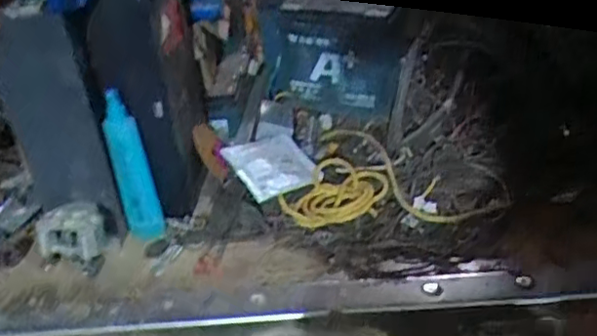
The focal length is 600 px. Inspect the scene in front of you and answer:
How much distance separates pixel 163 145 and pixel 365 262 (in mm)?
291

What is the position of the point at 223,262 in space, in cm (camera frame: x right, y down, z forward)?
(-8.9, 11.3, 72.3)

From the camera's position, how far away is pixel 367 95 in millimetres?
868

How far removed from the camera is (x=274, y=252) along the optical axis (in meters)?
0.72

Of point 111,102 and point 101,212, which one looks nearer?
point 111,102

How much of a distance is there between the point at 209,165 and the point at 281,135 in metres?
0.11

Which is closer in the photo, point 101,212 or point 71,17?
point 71,17

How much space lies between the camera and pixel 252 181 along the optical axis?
2.610 feet

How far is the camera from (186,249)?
76.1 cm

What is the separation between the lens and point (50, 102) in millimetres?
711

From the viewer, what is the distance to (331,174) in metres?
0.81

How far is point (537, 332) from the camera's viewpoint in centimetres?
65.5

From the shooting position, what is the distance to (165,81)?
740 millimetres

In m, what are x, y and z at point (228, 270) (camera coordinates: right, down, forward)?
(-0.082, 0.120, 0.709)

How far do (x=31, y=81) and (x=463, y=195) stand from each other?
53.5cm

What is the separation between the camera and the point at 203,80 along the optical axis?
0.92 meters

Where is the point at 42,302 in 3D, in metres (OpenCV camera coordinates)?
(-0.300, 0.157, 0.707)

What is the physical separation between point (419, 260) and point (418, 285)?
0.129 ft

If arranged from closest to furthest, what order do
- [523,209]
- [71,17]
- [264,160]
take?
[71,17] → [523,209] → [264,160]

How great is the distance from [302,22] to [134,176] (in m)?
0.31

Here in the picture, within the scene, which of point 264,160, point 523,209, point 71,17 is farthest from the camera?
point 264,160

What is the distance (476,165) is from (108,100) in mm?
473
